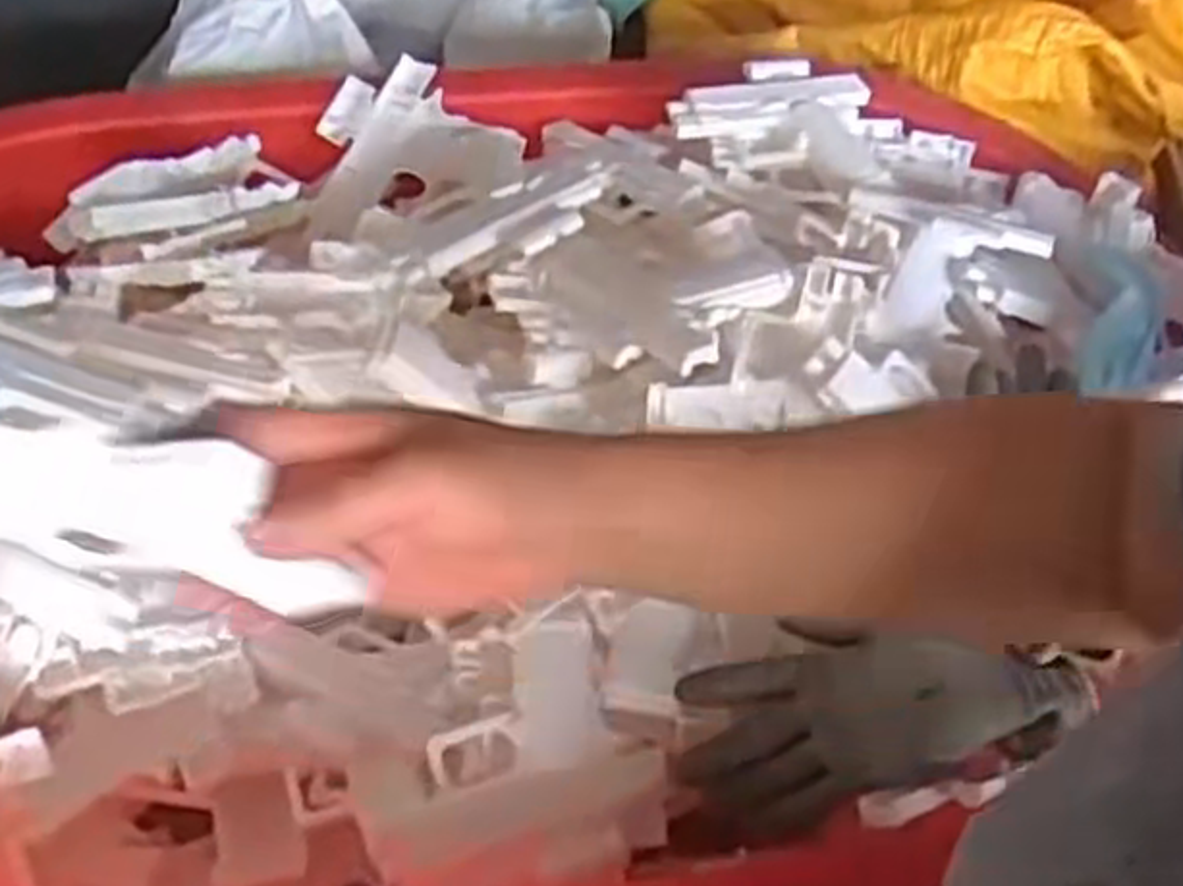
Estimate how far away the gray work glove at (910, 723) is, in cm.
66.3
